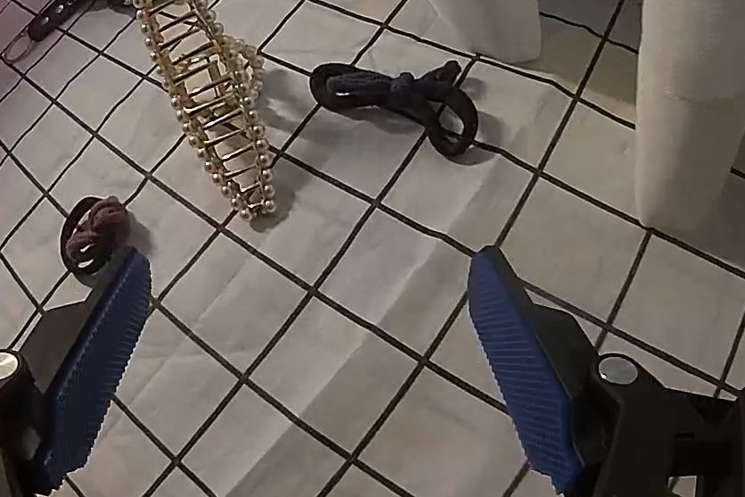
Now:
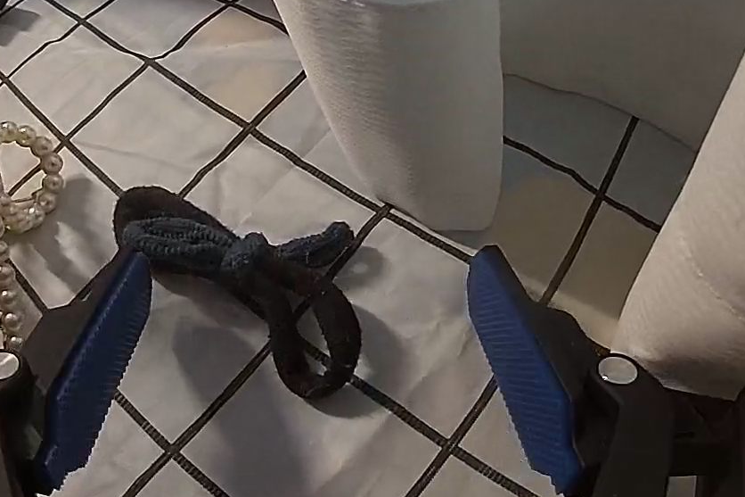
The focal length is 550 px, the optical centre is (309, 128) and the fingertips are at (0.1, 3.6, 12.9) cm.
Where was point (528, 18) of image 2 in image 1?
out of view
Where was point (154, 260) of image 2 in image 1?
[348, 97]
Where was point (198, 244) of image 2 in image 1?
[374, 81]
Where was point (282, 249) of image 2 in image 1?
[422, 79]
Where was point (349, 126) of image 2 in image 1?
[452, 6]
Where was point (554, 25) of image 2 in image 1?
out of view
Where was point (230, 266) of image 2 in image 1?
[396, 90]
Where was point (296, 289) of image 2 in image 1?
[436, 99]
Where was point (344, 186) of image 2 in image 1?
[450, 48]
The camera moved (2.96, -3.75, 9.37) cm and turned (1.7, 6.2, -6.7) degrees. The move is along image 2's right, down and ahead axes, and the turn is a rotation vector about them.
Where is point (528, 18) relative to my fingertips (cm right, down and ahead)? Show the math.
Same point in image 1: out of view, so can't triangulate
Depth by eye ≈ 15.0 cm
Right of the camera ≈ 6.4 cm
Down from the camera ≈ -3.2 cm
From the fingertips = (right, down, depth) - fingertips = (6.4, -3.2, 15.0) - (0.1, 3.6, 12.9) = (6.3, -6.8, 2.1) cm
Between the fingers? no
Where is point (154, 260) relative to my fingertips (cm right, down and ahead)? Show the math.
Same point in image 1: (348, 97)
Lens distortion: small
Without the rotation = (348, 97) rotated by (-1.7, -6.2, 6.7) degrees = (291, 115)
Parallax in y = 115 - 260 = -145 px
Pixels from centre = 115 - 128 = -13 px
Depth = (focal length · move down - pixels from centre · move ahead) / parallax = (550 · (-3.75) - (-13) · 9.37) / (-145) = (-2062.5 - (-121.81)) / (-145) = -1940.69 / (-145) = 13.4 cm
Right of the camera ≈ -4.0 cm
Down from the camera ≈ 3.4 cm
From the fingertips = (right, down, depth) - fingertips = (-4.0, 3.4, 13.4) - (0.1, 3.6, 12.9) = (-4.1, -0.2, 0.5) cm
Between the fingers? maybe
